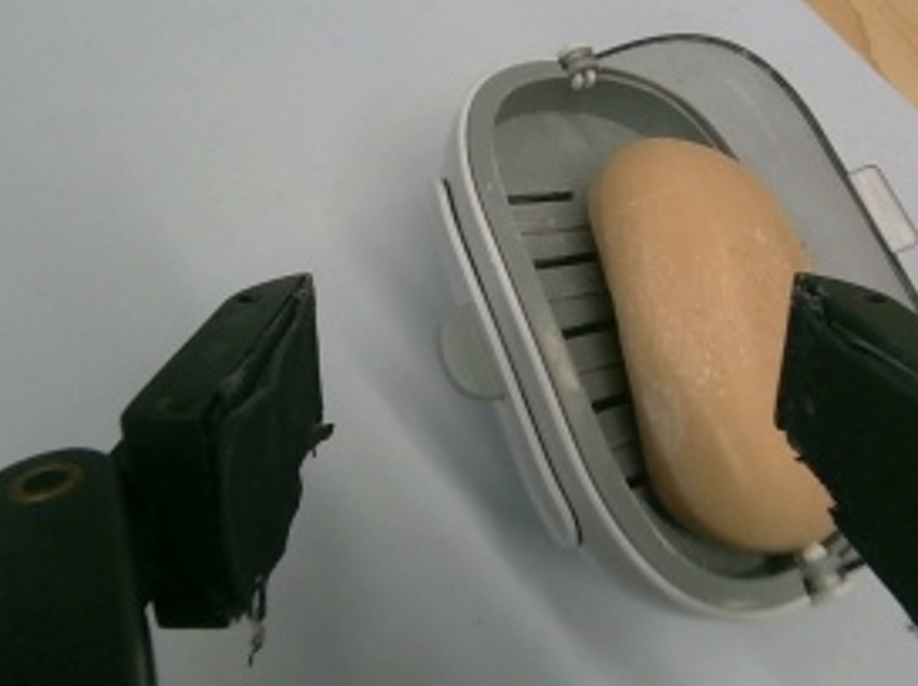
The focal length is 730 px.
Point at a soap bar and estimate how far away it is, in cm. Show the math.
Location: (697, 240)
Edge pixels: (677, 143), (768, 550)
Span in the image = sqrt((768 - 677)**2 + (550 - 143)**2) = 417 px
True span ~ 9.2 cm
Depth = focal length * true span / span in the image = 730 * 9.2 / 417 = 16.1 cm
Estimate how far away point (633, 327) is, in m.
0.161
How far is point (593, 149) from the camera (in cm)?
18.4
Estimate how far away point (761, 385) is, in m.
0.154
